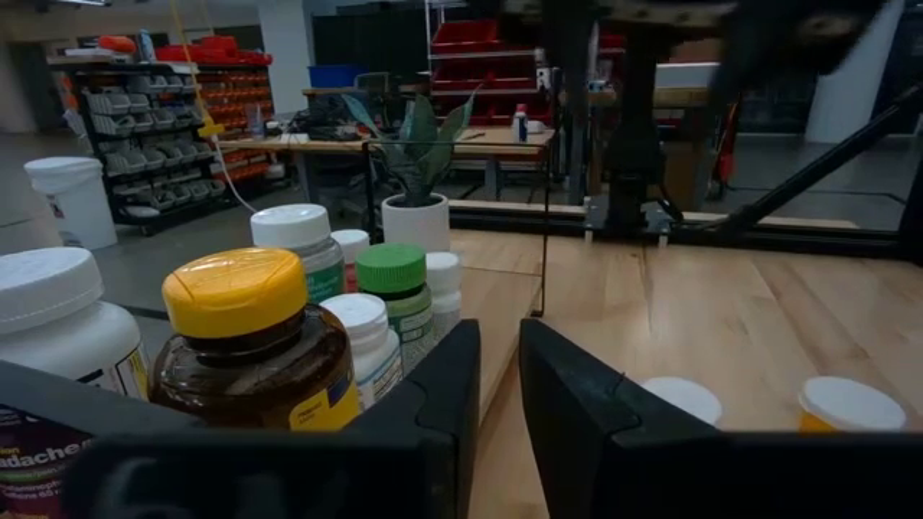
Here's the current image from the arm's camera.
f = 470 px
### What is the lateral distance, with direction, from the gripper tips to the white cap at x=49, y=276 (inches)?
left 6.9 inches

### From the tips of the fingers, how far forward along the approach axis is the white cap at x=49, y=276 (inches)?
2.9 inches

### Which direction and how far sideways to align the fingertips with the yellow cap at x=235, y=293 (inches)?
left 3.3 inches

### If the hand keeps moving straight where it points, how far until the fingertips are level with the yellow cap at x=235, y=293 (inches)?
1.7 inches

